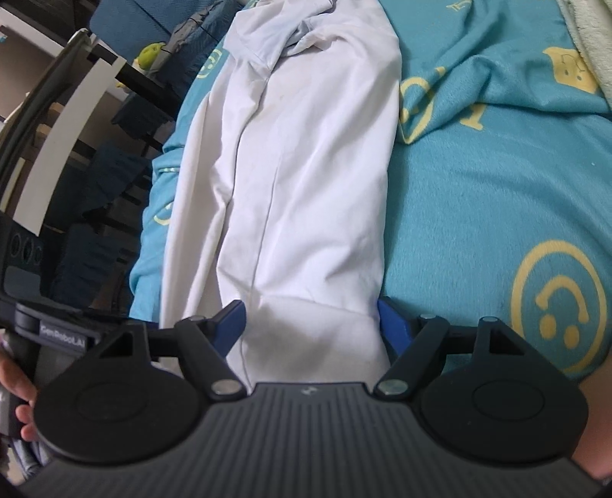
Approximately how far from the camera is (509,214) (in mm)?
141

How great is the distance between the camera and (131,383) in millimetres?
51

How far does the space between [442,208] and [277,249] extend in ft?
0.361

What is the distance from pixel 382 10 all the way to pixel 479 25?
123mm

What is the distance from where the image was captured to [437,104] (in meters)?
0.173

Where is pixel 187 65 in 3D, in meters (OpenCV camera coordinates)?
(-0.492, -0.688, 0.907)

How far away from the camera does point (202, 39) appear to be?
0.824m

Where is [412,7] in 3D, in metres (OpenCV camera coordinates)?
(0.128, -0.291, 0.254)

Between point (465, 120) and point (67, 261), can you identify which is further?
point (67, 261)

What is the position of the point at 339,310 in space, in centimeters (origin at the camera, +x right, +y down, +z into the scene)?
(1.5, 3.7, 14.4)

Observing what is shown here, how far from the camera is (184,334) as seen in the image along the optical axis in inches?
3.11

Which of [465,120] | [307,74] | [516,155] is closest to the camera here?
[516,155]

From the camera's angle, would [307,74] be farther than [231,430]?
Yes

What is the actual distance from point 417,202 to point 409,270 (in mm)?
46

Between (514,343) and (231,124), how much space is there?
12.95 inches

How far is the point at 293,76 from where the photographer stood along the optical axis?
29.6 cm

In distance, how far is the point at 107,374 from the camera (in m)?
0.051

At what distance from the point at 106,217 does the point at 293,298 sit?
1282 millimetres

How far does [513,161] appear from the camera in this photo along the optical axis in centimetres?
14.1

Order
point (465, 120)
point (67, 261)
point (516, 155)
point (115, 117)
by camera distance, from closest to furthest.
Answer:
1. point (516, 155)
2. point (465, 120)
3. point (67, 261)
4. point (115, 117)

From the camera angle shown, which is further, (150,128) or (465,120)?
(150,128)

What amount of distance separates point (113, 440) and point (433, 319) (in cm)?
10.1

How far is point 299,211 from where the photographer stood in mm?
184
